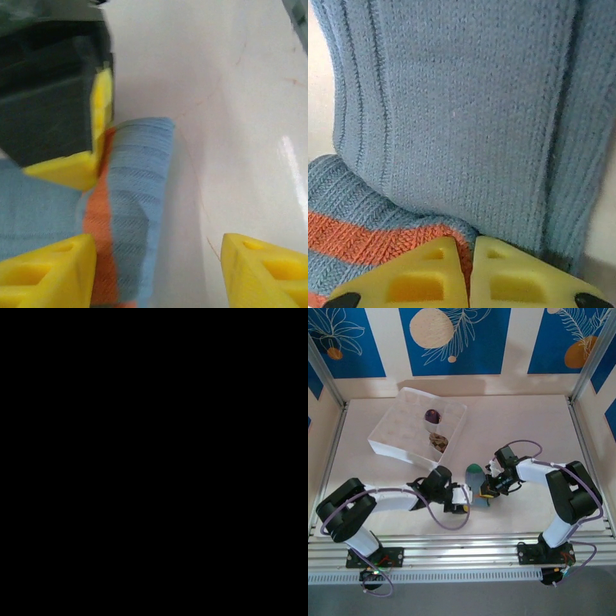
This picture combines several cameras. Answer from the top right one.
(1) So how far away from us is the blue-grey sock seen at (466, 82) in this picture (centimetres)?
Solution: From the viewpoint of this photo, the blue-grey sock seen at (466, 82) is 7.4 centimetres away.
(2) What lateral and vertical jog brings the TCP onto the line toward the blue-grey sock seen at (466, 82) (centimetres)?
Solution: In the wrist camera view, aligning the jaws with the blue-grey sock seen at (466, 82) takes a move of 0.1 centimetres to the left and 4.9 centimetres up.
